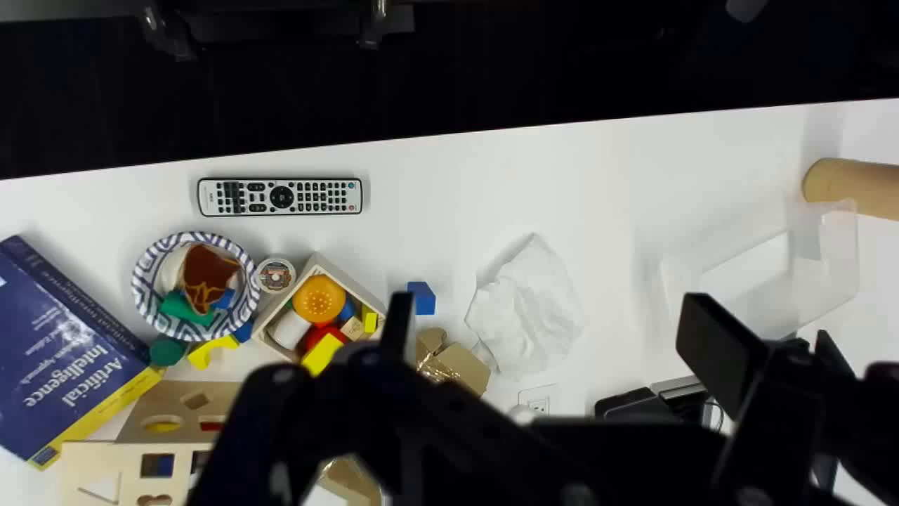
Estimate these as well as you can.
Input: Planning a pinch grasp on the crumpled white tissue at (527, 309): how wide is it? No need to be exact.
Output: 18 cm
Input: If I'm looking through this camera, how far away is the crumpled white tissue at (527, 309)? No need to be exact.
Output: 83 cm
